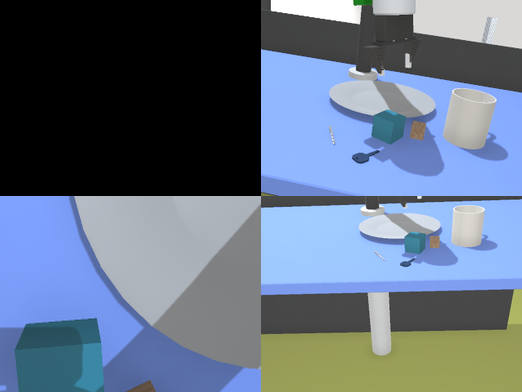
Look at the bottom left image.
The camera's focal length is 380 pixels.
Question: Do you think the cube at (59, 374) or the plate at (238, 203) is closer to the camera?
Answer: The cube

Question: need distance the point at (118, 377) to the cube at (59, 374)
A rough figure will do.
Answer: Approx. 59 mm

Question: The point at (127, 347) — depth? A rough figure will do.
Answer: Approx. 237 mm

Question: Let me know the depth of the point at (118, 377). A rough figure will do.
Answer: Approx. 241 mm

